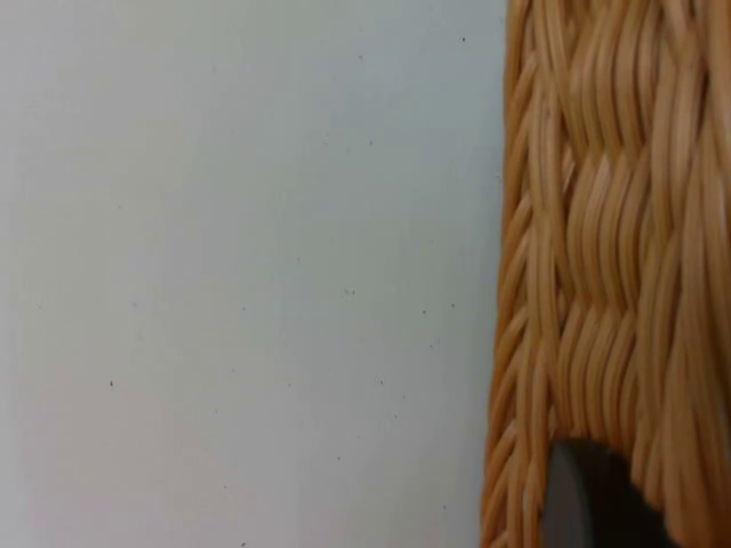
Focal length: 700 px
Input: Judge whether the spot at (46, 461) lies more than 50 centimetres away from the camera.
Output: no
Input: how much further is the spot at (247, 451) than the spot at (8, 392) from the cam
Measure in cm. Round it. Number only.
Output: 4
Input: I'm wondering how far the spot at (316, 378) is from the spot at (247, 451). Measure in cm. Round it. Number only.
Output: 3
Input: distance camera the spot at (427, 389)
Measure in cm. Round it. Number only.
Output: 27
Input: If you measured from the camera, would the spot at (316, 378) or the spot at (79, 486) be closer?
Output: spot at (79, 486)
